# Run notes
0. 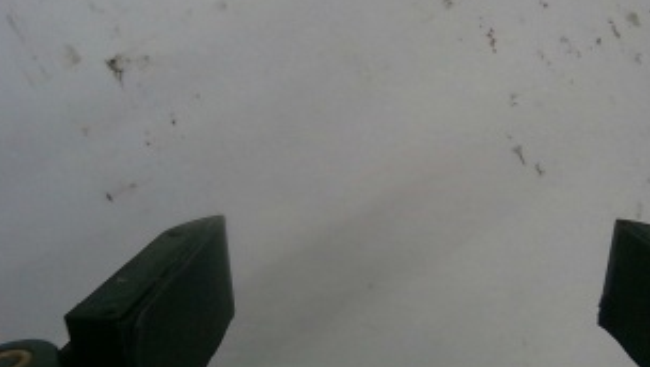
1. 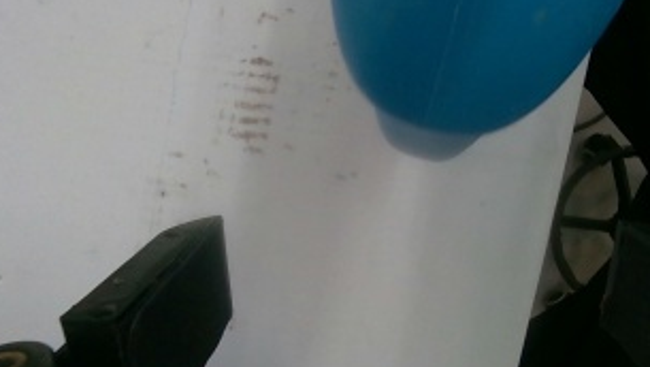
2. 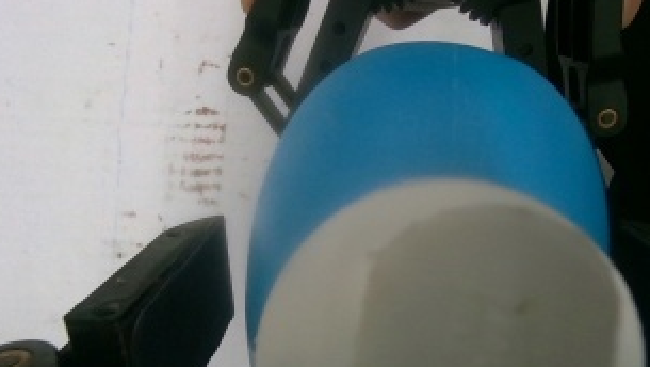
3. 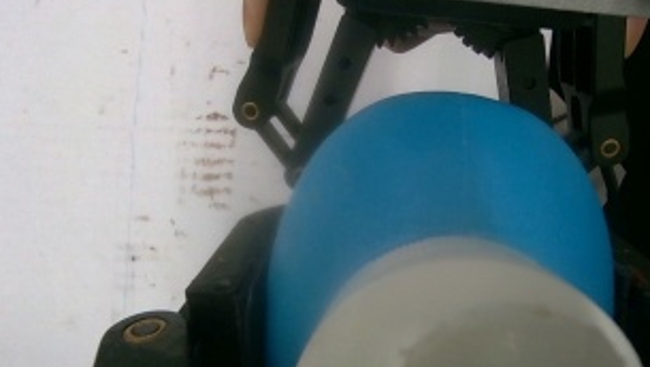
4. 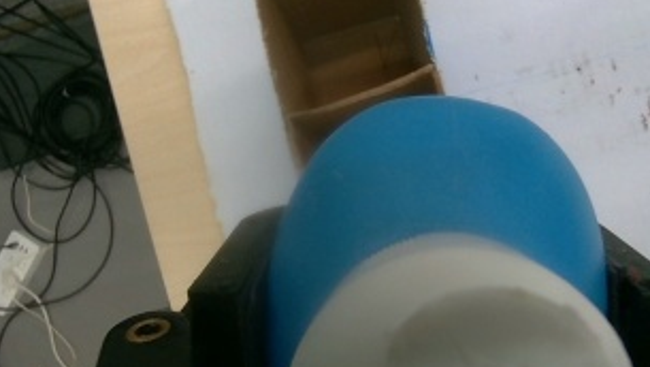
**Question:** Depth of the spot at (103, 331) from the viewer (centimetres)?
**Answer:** Approx. 124.8 centimeters.

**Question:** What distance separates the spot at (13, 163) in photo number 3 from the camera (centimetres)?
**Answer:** Approx. 37.6 centimeters.

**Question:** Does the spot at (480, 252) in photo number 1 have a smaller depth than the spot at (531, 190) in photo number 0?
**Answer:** No.

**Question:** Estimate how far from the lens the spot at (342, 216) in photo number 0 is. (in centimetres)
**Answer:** Approx. 16.2 centimeters.

